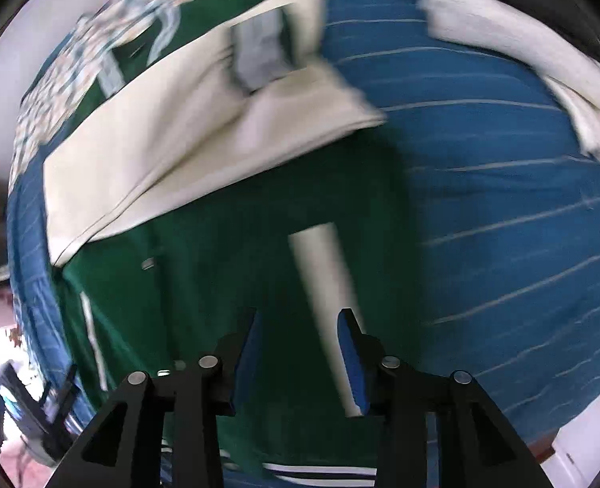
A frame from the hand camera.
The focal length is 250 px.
distance camera to the jacket at (220,285): 0.175 m
distance camera to pixel (122,244): 0.193 m
distance camera to pixel (455,91): 0.139 m
